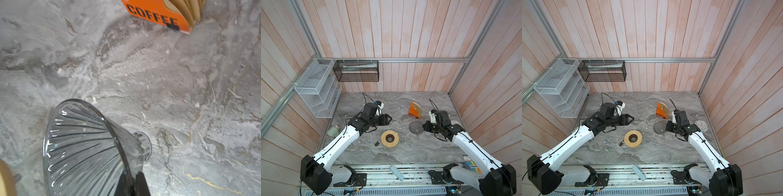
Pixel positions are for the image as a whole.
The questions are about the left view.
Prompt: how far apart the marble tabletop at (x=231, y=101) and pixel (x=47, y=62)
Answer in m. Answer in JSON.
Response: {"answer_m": 0.38}

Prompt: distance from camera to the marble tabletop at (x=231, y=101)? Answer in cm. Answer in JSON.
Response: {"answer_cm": 19}

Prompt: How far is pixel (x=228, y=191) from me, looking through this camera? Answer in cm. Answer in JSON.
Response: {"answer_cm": 19}

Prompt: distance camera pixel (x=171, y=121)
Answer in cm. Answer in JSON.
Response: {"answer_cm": 23}

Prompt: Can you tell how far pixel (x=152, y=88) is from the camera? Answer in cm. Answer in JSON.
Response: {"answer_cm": 24}

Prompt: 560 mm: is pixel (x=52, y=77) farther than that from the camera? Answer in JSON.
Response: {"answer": false}

